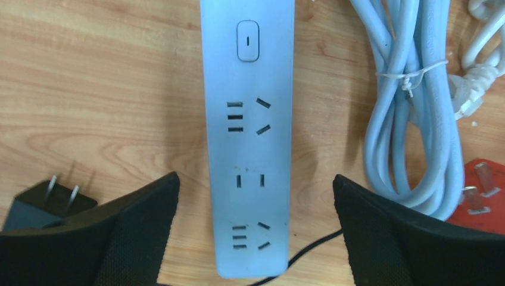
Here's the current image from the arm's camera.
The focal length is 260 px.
- What's the fingertip-to-target distance if the target is the pale grey power strip near (248, 26)? (in centimetres) A rough figure will do.
= 8
- By how much, and which way, is the plug near (47, 202) off to the side of the gripper? (in centimetres) A rough figure will do.
= left: 12
- distance from camera to the plug near (47, 202)? (in centimetres) A rough figure will do.
= 14
